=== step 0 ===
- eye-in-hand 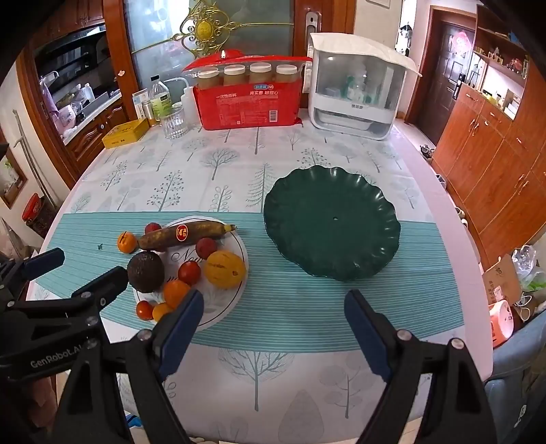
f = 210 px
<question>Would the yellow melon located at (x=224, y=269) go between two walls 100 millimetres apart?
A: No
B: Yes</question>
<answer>B</answer>
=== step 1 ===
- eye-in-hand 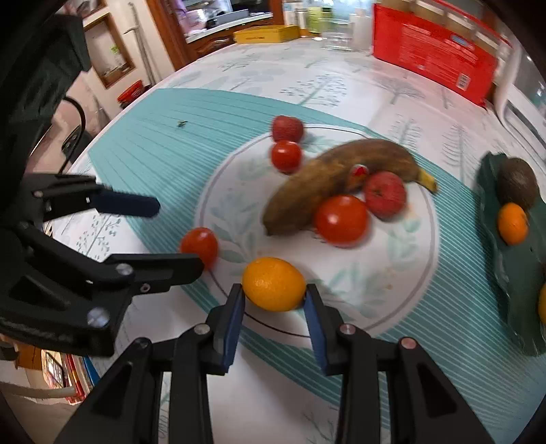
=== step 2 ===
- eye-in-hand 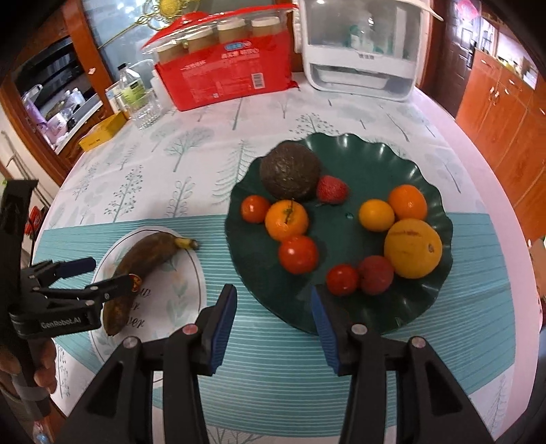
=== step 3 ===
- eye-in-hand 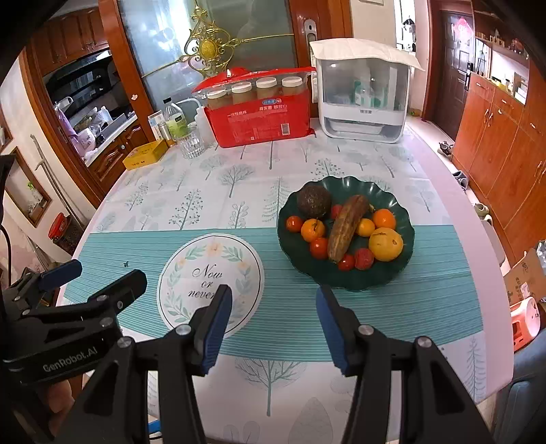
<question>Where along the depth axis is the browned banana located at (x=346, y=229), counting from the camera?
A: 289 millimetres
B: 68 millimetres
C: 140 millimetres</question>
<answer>A</answer>
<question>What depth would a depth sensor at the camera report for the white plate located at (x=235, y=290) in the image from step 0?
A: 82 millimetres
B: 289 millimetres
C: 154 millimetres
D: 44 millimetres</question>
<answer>B</answer>
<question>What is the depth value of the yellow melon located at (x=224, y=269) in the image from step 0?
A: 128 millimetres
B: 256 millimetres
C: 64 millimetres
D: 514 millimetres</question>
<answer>B</answer>
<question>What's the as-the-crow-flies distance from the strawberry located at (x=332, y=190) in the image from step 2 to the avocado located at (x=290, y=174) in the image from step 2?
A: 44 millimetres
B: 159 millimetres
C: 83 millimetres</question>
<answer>A</answer>
